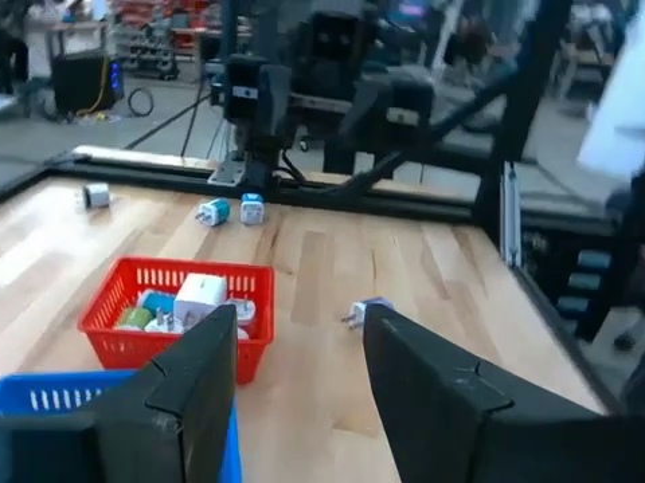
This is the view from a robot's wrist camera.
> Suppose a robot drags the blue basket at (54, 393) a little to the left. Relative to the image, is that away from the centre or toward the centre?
away from the centre
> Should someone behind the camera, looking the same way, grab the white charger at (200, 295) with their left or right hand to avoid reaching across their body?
left
